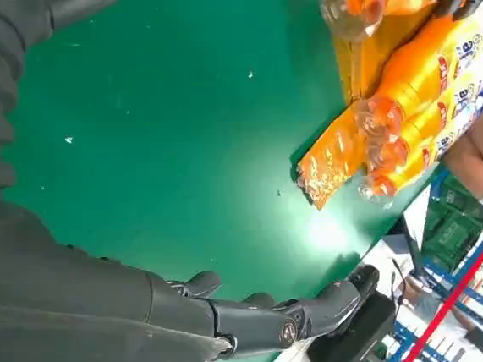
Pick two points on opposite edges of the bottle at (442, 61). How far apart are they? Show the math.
True size: about 7.4 cm
Edges: (417, 36), (457, 77)
Size in pixels = sqrt((457 - 417)^2 + (77 - 36)^2) = 57 px
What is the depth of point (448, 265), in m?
2.635
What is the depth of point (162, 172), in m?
0.324
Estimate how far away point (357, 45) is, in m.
0.412
